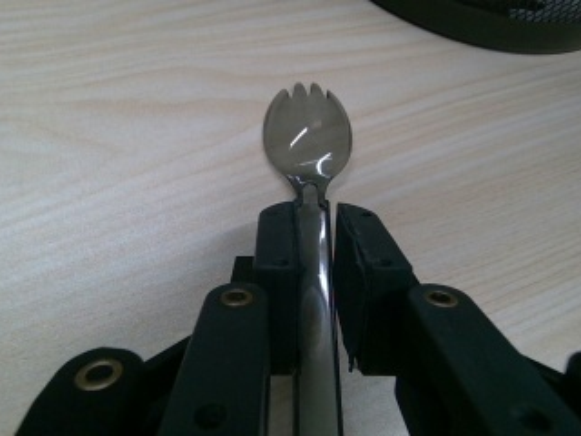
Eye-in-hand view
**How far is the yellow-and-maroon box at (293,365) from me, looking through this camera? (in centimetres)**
I don't see any yellow-and-maroon box in this image.

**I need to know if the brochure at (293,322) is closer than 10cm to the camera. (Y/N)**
This photo doesn't show any brochure.

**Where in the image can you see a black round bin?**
(523,19)

